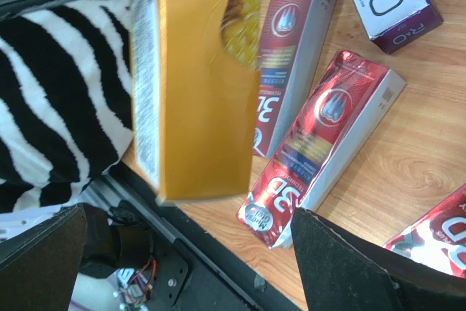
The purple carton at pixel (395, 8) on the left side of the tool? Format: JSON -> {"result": false}
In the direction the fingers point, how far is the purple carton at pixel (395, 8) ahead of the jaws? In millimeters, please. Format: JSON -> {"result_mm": 218}
